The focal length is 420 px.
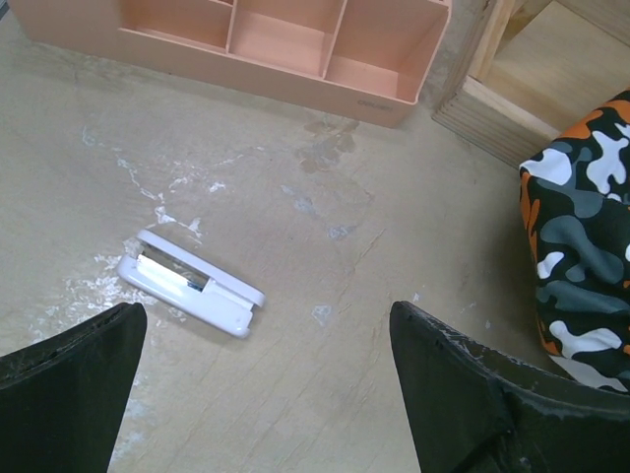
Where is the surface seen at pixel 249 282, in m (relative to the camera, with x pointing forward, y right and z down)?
(0.331, -0.052, 0.036)

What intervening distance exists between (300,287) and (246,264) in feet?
0.155

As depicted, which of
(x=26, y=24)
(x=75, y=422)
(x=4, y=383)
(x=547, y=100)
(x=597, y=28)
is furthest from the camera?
(x=597, y=28)

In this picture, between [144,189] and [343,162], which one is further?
[343,162]

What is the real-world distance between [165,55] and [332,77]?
147 millimetres

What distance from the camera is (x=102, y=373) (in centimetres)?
10.9

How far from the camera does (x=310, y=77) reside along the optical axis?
342 millimetres

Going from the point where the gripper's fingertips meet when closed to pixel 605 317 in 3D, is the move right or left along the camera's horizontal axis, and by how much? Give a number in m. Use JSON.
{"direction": "right", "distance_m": 0.173}

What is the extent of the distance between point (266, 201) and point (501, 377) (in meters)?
0.285

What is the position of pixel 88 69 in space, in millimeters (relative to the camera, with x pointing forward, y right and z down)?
(336, -187, -138)

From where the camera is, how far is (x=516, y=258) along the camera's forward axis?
0.403 meters

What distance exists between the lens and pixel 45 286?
0.291 meters

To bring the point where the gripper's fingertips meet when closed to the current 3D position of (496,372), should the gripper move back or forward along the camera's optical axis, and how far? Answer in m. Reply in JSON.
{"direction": "back", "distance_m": 0.063}

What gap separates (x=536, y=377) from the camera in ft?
0.273

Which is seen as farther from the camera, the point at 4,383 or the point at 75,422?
the point at 75,422

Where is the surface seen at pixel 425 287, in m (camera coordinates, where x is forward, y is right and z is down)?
(0.372, 0.095, 0.044)

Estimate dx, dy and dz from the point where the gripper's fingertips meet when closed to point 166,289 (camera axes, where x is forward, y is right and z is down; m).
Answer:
(0.141, -0.086, 0.010)

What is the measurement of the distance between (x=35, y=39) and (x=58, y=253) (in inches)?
7.08

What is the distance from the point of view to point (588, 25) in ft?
1.638

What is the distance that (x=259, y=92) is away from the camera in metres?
0.366

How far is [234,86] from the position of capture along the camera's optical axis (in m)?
0.361

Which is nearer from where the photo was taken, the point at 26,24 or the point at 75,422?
the point at 75,422

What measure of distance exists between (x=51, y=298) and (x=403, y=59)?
0.354 meters

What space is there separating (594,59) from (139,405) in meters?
0.574

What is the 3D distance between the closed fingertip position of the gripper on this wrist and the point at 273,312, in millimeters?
188

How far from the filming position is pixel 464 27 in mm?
455

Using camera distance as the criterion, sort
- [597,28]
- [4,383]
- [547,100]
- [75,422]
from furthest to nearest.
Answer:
1. [597,28]
2. [547,100]
3. [75,422]
4. [4,383]
